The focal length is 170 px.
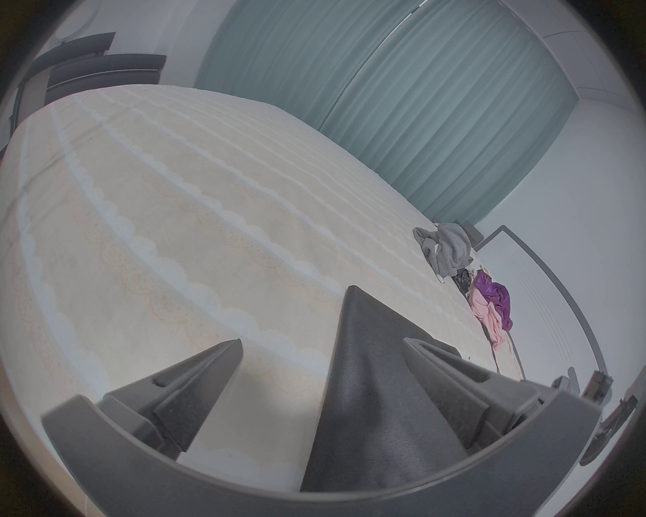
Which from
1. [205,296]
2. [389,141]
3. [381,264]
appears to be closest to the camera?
[205,296]

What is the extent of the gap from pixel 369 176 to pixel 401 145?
0.78 meters

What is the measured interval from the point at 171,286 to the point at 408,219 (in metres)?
0.73

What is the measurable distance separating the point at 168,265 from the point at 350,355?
14.5 centimetres

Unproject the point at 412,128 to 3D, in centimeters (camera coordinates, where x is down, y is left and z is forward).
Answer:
(-103.9, -71.7, 109.4)

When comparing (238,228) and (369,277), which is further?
(369,277)

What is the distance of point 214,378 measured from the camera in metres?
0.06

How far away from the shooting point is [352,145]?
1.29 metres

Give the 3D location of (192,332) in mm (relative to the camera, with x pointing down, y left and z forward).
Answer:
(43, 75, 82)

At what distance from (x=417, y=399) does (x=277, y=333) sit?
128 mm

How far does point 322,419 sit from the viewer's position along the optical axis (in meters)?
0.09

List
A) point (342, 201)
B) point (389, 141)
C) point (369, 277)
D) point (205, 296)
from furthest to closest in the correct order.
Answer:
point (389, 141) → point (342, 201) → point (369, 277) → point (205, 296)

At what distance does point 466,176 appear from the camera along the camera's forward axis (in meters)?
1.17

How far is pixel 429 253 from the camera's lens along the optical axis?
1.400 ft

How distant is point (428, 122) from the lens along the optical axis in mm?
1023

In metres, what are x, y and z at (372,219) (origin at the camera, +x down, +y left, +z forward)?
(-0.084, -0.107, 0.363)

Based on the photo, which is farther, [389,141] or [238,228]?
[389,141]

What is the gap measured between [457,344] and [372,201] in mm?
408

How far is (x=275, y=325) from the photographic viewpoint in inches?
4.56

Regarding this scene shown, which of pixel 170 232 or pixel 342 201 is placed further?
pixel 342 201

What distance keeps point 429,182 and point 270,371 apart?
1.71 meters

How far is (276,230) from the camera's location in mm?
176

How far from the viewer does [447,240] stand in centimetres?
43.2
